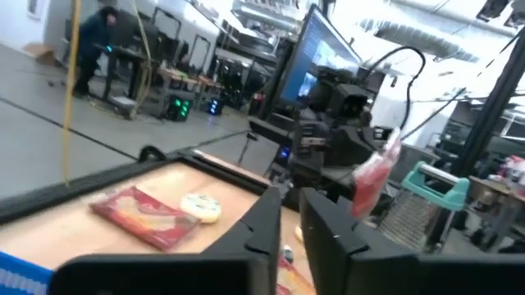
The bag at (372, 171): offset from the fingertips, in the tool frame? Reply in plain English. Shift 11.5 cm to the right, 7.3 cm down and 18.5 cm forward.
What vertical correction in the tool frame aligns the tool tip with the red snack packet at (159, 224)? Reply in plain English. Move 21.5 cm down.
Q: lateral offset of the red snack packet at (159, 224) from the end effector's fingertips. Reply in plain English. About 18.9 cm to the left.
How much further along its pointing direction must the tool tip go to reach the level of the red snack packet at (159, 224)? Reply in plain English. 28.0 cm along the approach axis.
